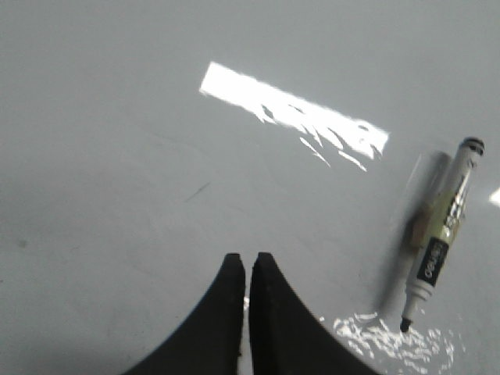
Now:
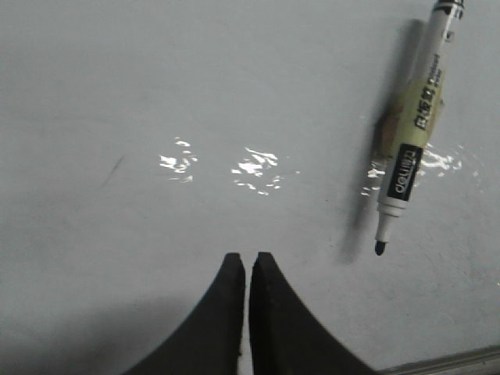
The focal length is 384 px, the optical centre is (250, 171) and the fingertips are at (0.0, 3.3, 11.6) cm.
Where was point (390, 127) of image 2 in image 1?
[421, 225]
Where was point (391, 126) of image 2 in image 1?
[422, 223]
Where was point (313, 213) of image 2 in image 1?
[346, 283]
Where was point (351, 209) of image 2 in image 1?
[378, 290]
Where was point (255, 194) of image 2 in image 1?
[301, 248]
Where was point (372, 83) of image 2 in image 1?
[408, 188]
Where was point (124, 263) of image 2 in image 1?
[181, 273]
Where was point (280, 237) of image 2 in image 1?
[315, 296]
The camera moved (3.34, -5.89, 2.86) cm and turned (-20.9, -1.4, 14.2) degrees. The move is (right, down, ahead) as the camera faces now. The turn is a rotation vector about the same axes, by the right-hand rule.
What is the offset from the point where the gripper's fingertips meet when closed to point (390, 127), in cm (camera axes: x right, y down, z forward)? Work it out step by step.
Match in image 1: (421, 225)
Lens distortion: small
With the camera's turn undone = (421, 225) rotated by (20.9, 1.4, -14.2) degrees = (429, 37)
Parallax in y = 37 − 127 = -90 px
Pixels from centre = 37 − 171 = -134 px
Depth = (focal length × move down − pixels from centre × move ahead) ÷ parallax = (384 × (-5.89) − (-134) × 2.86) ÷ (-90) = (-2261.76 − (-383.24)) ÷ (-90) = -1878.52 ÷ (-90) = 20.9 cm
Right of the camera = (x − centre x) × depth ÷ focal length = (390 − 250) × 20.9 ÷ 384 = 7.6 cm
Down from the camera = (y − centre y) × depth ÷ focal length = (127 − 171) × 20.9 ÷ 384 = -2.4 cm
Offset = (right, down, depth) − fingertips = (7.6, -2.4, 20.9) − (0.0, 3.3, 11.6) = (7.6, -5.7, 9.3) cm
Between the fingers? no
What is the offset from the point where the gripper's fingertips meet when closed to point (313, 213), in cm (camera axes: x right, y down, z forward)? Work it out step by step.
Match in image 1: (346, 283)
Lens distortion: small
With the camera's turn undone = (346, 283) rotated by (20.9, 1.4, -14.2) degrees = (360, 114)
Parallax in y = 114 − 213 = -99 px
Pixels from centre = 114 − 171 = -57 px
Depth = (focal length × move down − pixels from centre × move ahead) ÷ parallax = (384 × (-5.89) − (-57) × 2.86) ÷ (-99) = (-2261.76 − (-163.02)) ÷ (-99) = -2098.74 ÷ (-99) = 21.2 cm
Right of the camera = (x − centre x) × depth ÷ focal length = (313 − 250) × 21.2 ÷ 384 = 3.5 cm
Down from the camera = (y − centre y) × depth ÷ focal length = (213 − 171) × 21.2 ÷ 384 = 2.3 cm
Offset = (right, down, depth) − fingertips = (3.5, 2.3, 21.2) − (0.0, 3.3, 11.6) = (3.5, -1.0, 9.6) cm
Between the fingers? no
